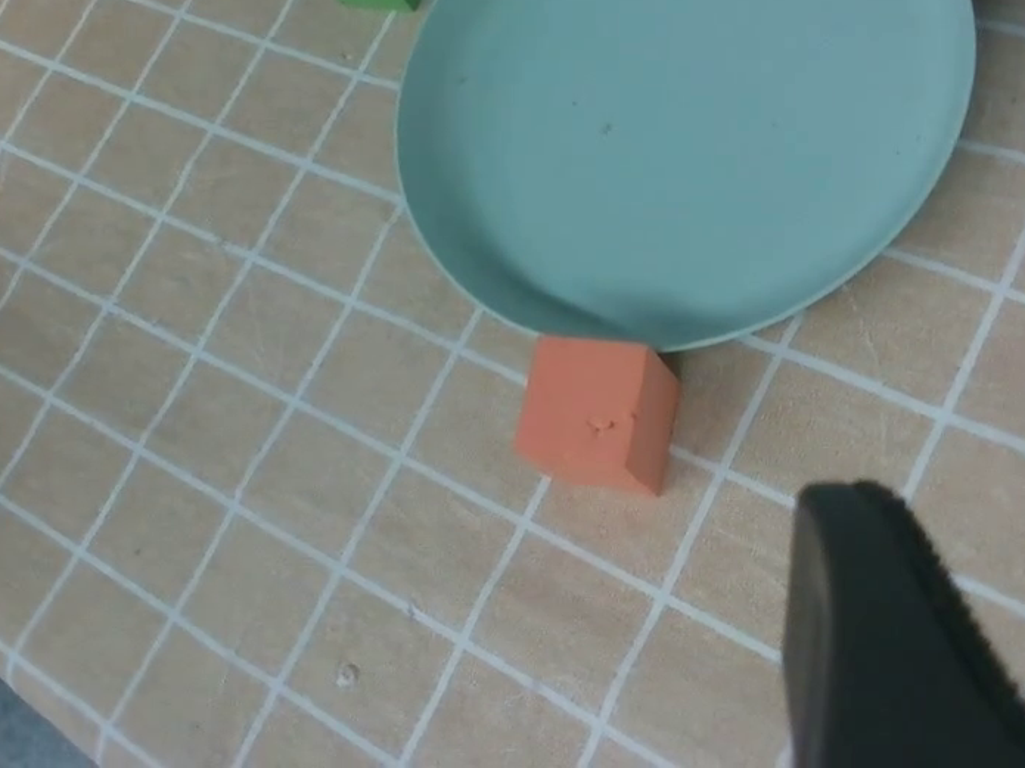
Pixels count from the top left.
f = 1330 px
The estimated width of the orange-red cube is 4.5 cm.
Relative to the camera, the orange-red cube sits at a depth of 37.5 cm.
